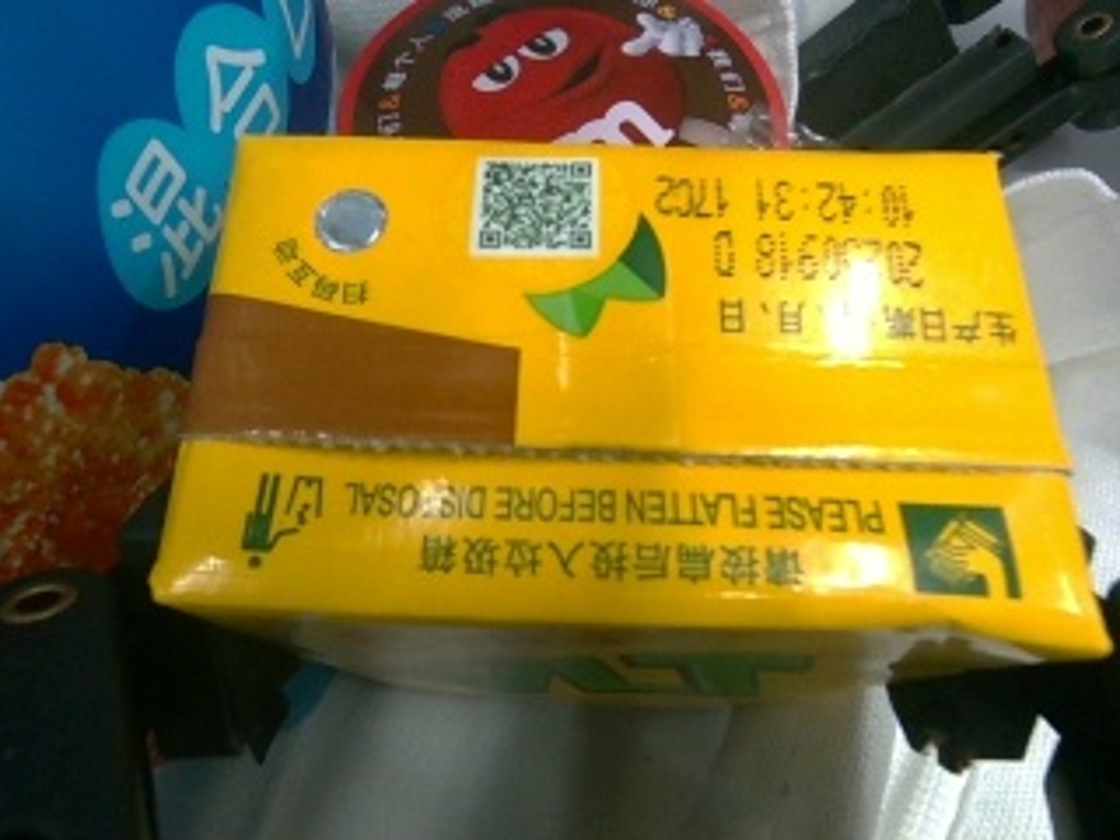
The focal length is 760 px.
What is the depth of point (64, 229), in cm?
6.1
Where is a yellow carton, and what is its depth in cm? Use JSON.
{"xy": [624, 446], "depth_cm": 5.9}
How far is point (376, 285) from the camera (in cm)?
6.4
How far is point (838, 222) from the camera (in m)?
0.065
